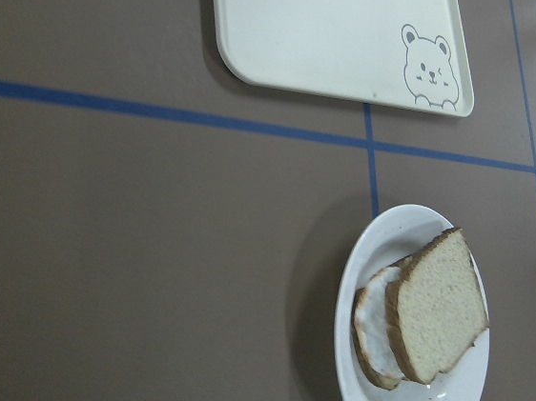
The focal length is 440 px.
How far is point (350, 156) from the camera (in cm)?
43.3
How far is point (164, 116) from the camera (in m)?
0.316
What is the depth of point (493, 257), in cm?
56.9
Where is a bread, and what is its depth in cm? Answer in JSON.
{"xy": [434, 308], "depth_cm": 38.4}
